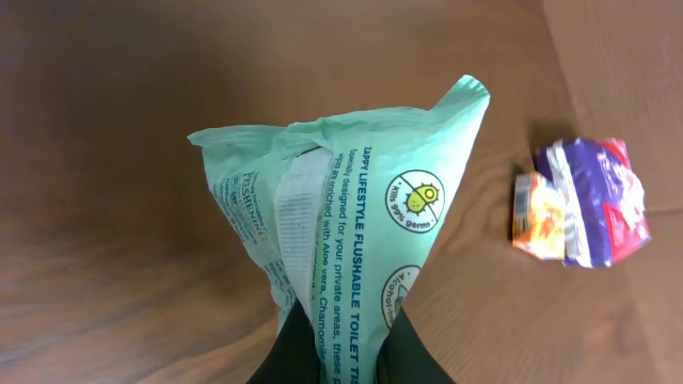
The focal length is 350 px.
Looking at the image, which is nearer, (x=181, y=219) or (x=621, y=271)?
(x=181, y=219)

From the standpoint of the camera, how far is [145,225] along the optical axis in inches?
6.53

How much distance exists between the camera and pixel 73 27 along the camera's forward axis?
6.42 inches

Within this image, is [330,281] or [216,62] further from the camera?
[216,62]

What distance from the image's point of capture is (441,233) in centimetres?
28.6

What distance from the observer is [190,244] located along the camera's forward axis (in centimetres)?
17.6

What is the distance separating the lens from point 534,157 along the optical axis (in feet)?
1.31

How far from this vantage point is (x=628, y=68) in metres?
0.46

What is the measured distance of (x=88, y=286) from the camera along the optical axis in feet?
0.49

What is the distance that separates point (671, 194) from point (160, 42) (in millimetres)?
628

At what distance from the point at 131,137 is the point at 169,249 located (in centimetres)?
5.8

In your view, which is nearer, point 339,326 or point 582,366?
point 339,326

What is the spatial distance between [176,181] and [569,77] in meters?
0.55

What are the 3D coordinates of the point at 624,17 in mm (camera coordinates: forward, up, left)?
(458, 231, -382)

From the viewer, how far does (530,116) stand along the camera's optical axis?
41.4cm

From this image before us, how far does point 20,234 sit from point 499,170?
14.38 inches

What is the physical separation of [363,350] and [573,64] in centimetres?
58.5

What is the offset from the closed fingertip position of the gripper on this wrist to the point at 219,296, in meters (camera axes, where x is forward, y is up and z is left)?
(0.085, -0.020, 0.062)

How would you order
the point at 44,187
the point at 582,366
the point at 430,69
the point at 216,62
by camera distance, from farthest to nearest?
1. the point at 582,366
2. the point at 430,69
3. the point at 216,62
4. the point at 44,187

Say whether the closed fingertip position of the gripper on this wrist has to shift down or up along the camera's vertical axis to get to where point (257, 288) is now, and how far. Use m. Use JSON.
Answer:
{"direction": "down", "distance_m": 0.019}

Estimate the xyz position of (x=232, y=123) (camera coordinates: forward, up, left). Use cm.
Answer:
(20.0, 3.9, 6.1)

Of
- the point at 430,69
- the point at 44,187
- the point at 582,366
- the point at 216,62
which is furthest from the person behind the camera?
the point at 582,366

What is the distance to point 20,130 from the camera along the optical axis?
146 mm

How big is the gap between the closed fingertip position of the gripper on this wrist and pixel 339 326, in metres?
0.03

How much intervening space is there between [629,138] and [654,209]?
0.11 meters

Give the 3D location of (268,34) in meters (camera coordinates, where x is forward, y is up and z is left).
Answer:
(0.224, 0.101, 0.045)

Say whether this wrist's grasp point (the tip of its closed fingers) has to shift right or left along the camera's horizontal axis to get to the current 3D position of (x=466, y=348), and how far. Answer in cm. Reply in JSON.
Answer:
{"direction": "right", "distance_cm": 10.4}
